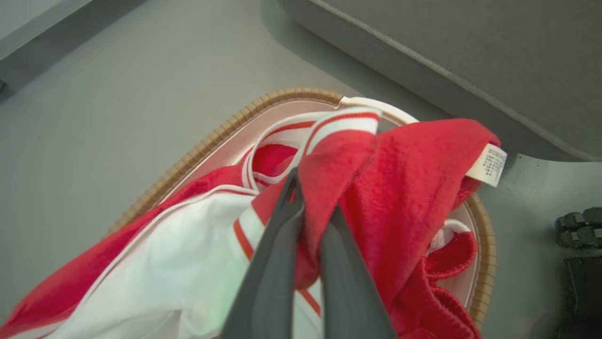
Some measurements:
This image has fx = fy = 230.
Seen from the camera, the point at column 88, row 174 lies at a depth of 31.8cm.
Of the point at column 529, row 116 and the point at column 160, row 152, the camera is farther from the point at column 160, row 152.
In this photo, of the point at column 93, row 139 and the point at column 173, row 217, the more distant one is the point at column 93, row 139.
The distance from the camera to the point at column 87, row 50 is 39.7cm.
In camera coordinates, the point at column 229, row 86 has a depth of 39.8cm.
